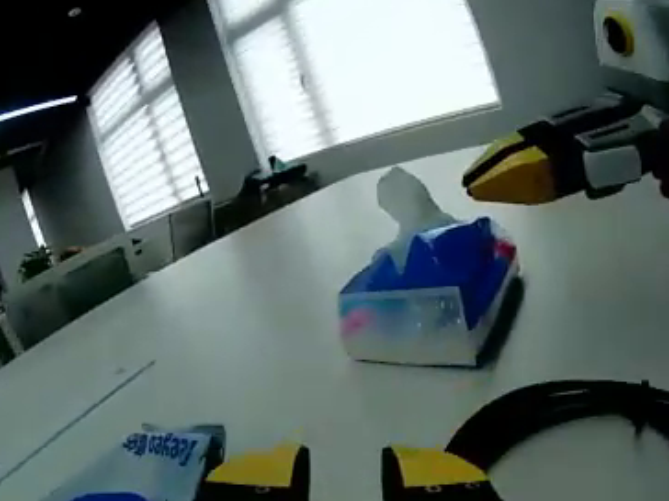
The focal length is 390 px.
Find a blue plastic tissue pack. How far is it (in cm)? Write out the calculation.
Pixel: (429, 311)
Endpoints: (425, 364), (429, 230)
Span in the image = √((429 - 425)² + (364 - 230)²) = 134 px
Actual span ≈ 8.8 cm
Distance from the camera = focal length × actual span / span in the image = 390 × 8.8 / 134 = 25.6 cm
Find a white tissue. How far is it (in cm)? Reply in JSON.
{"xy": [405, 197], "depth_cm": 32.2}
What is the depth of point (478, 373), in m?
0.221
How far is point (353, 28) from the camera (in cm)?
220.7
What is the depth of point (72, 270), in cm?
90.6
